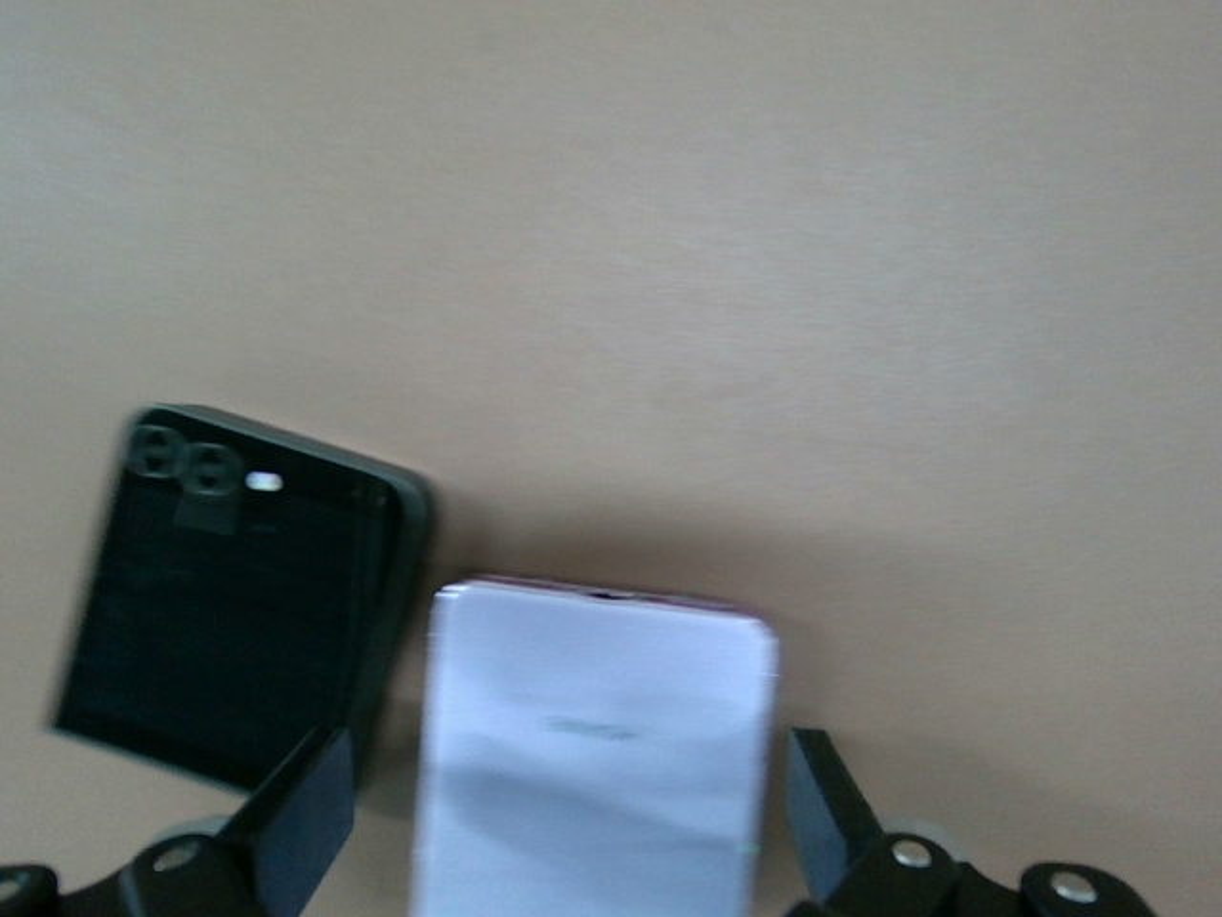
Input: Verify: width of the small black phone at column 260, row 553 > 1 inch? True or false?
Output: True
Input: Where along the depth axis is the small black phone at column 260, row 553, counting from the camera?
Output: 6.5 inches, roughly.
